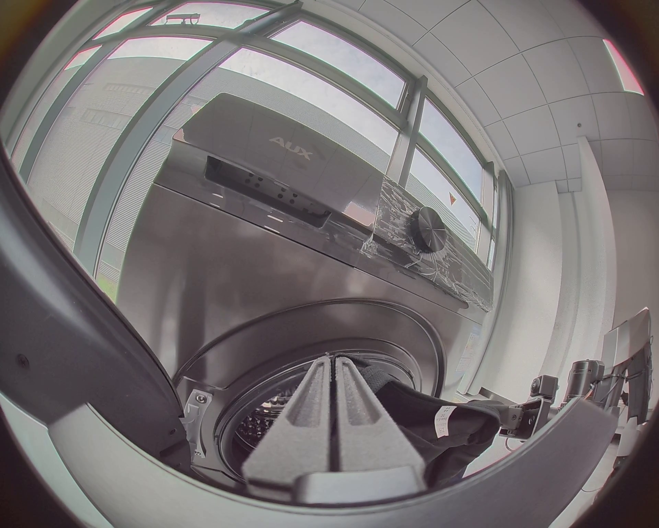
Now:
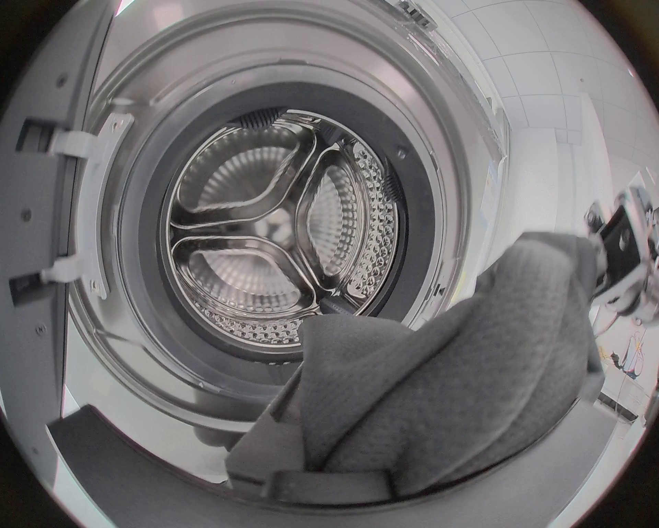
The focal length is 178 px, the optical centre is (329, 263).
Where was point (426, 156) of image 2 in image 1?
[403, 375]
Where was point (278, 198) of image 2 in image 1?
hidden
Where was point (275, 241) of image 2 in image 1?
hidden
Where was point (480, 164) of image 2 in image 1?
[460, 340]
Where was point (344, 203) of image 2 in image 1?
hidden
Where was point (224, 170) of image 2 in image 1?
hidden
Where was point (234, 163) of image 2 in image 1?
hidden
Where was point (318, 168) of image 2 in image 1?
hidden
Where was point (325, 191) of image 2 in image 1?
hidden
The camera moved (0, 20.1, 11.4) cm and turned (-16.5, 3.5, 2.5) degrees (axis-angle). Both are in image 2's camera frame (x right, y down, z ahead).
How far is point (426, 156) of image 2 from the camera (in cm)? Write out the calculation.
Match in image 1: (403, 375)
Lens distortion: too large to triangulate
Estimated depth ≈ 15.4 cm
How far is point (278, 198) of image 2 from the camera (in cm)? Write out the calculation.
Match in image 1: hidden, so can't triangulate
Estimated depth ≈ 36.7 cm
